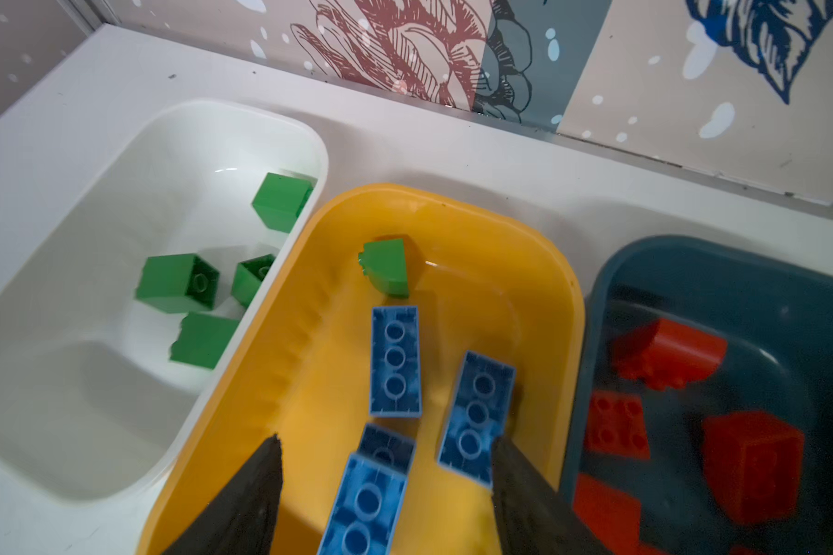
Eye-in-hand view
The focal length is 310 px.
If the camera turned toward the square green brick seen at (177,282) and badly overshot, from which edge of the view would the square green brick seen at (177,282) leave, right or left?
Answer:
Right
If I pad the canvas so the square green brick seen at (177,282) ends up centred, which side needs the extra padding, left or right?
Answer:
Left
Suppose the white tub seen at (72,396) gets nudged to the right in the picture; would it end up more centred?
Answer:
Yes
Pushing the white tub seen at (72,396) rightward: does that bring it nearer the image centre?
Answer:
Yes
